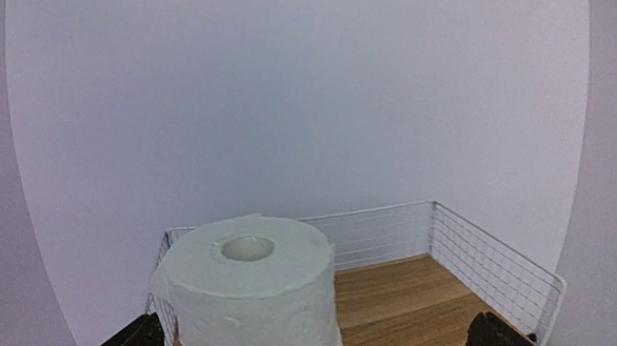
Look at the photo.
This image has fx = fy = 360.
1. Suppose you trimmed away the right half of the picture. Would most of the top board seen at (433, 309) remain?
no
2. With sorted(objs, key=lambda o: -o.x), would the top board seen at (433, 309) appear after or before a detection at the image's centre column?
before
